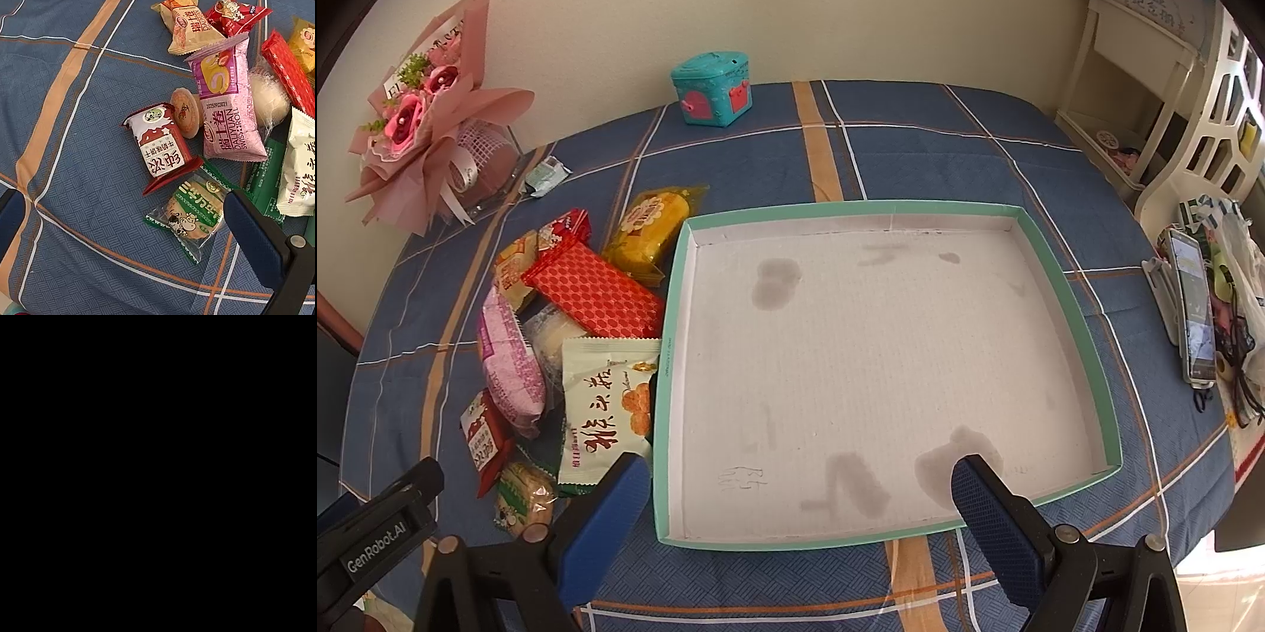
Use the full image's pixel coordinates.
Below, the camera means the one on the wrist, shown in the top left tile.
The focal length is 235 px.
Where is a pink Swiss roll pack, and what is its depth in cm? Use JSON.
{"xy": [229, 106], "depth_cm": 16.5}
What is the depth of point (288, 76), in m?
0.172
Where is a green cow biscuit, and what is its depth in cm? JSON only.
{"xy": [191, 211], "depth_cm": 17.9}
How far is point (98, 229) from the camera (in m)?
0.206
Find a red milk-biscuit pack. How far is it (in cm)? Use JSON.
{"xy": [160, 148], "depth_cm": 20.4}
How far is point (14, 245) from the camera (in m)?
0.212
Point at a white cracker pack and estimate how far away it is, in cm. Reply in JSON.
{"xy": [304, 164], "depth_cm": 14.8}
